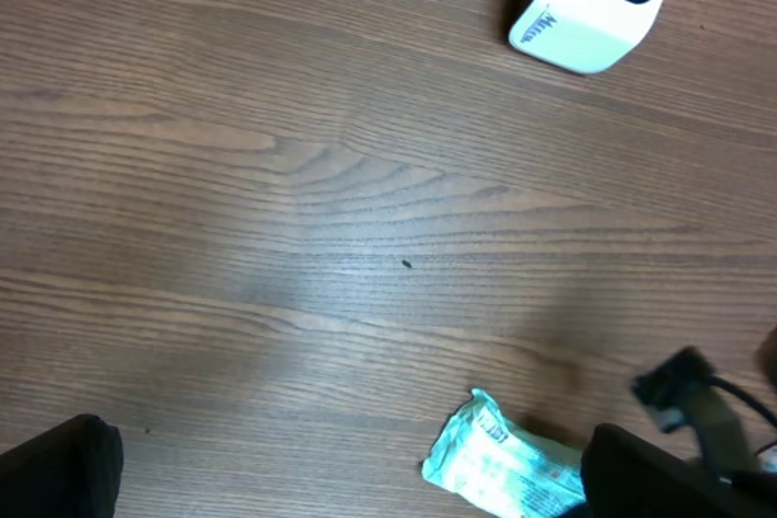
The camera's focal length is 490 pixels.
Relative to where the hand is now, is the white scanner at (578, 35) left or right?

Right.

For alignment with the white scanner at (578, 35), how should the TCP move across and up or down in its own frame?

0.169 m right, then 0.072 m up.

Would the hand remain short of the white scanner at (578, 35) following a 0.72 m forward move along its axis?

No.

